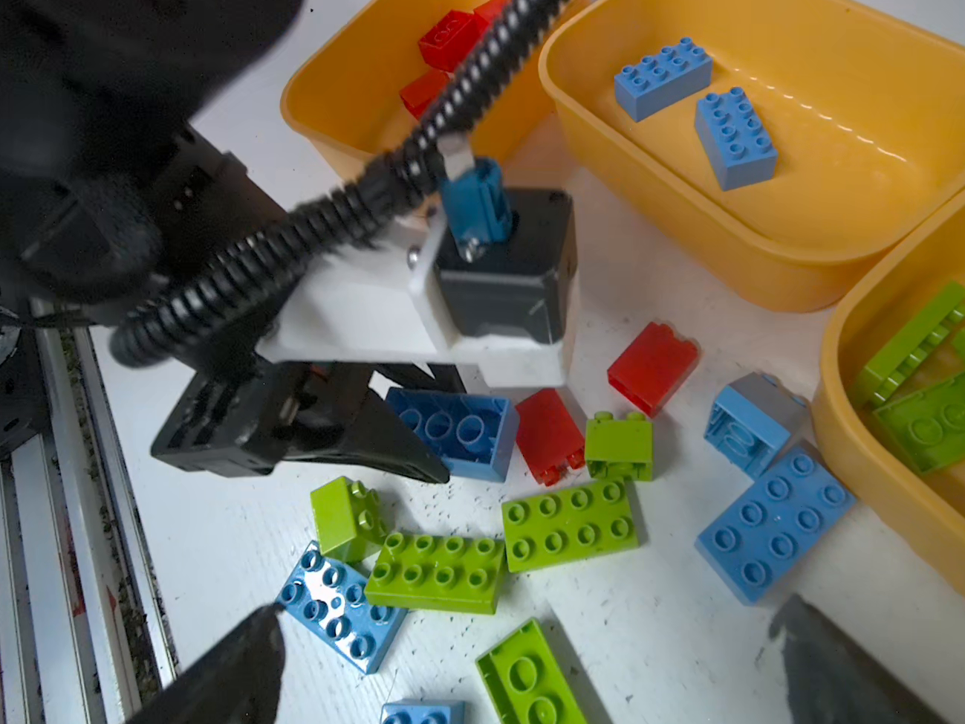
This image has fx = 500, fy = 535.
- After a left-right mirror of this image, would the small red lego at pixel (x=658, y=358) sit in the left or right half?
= left
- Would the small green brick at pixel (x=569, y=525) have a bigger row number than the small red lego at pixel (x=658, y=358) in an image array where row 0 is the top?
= yes
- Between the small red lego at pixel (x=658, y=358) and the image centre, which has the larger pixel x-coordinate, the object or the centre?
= the object
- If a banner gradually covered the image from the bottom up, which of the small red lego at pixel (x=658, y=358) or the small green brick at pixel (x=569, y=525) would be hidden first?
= the small green brick
